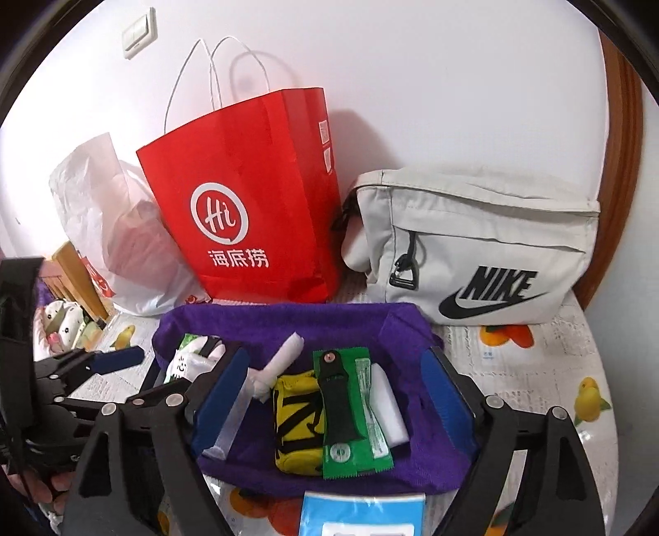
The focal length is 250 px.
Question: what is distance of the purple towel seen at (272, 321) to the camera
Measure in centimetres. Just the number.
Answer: 31.9

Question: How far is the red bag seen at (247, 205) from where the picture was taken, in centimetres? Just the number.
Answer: 25.5

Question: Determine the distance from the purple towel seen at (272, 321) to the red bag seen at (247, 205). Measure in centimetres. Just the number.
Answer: 14.9

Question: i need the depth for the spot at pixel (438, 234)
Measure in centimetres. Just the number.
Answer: 23.6

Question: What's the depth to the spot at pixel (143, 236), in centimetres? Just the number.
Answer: 31.0

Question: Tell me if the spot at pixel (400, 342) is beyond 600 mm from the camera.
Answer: Nope

